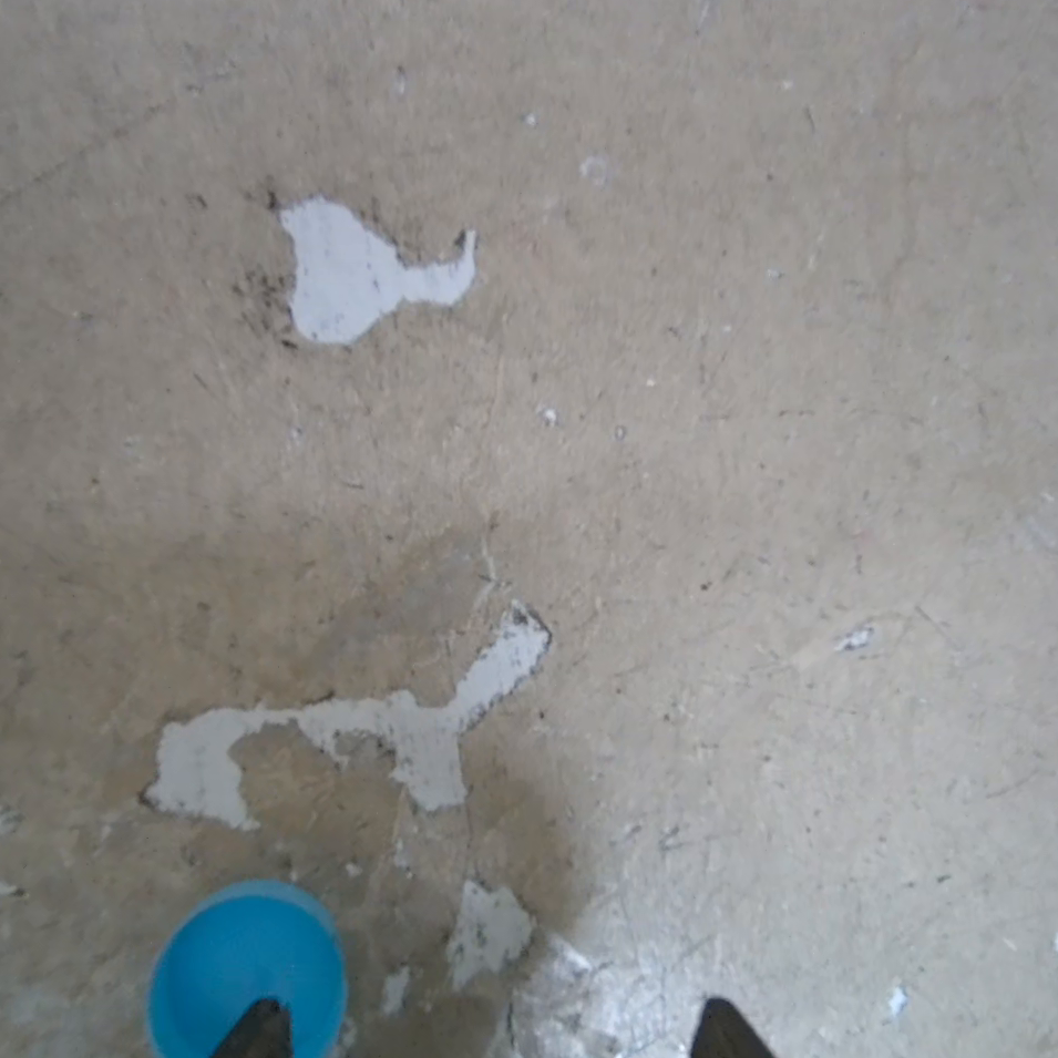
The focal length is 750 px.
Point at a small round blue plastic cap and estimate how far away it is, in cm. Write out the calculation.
Position in the image: (243, 982)
Edge pixels: (152, 980), (347, 986)
Size in pixels = √((347 - 152)² + (986 - 980)²) = 195 px
Physical size ≈ 2.5 cm
Depth = focal length · physical size / size in pixels = 750 · 2.5 / 195 = 9.6 cm
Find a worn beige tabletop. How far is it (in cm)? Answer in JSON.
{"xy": [827, 431], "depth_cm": 13.2}
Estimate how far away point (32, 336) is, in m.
0.105
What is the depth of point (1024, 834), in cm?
13.8
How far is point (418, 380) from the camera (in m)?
0.117
